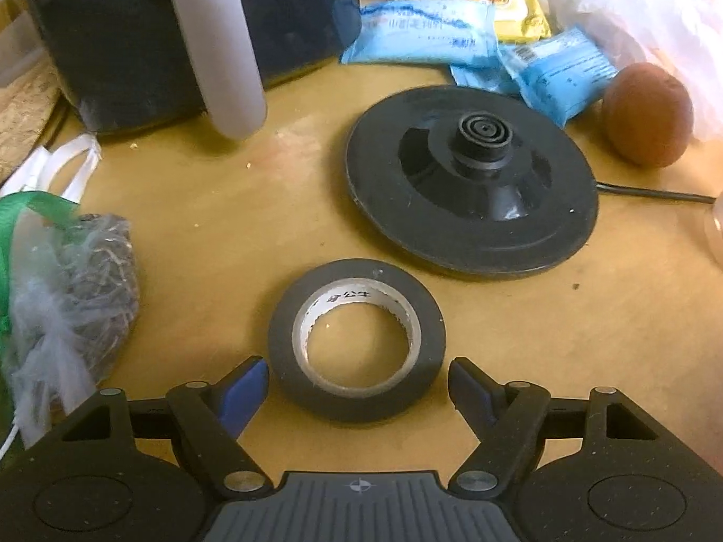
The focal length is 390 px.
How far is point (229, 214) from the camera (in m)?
0.215
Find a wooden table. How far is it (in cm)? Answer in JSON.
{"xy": [235, 218], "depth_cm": 21.3}
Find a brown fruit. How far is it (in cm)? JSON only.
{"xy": [646, 115], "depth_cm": 18.2}
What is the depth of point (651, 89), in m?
0.172
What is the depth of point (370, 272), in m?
0.166
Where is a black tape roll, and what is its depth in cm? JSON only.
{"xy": [428, 339], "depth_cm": 15.4}
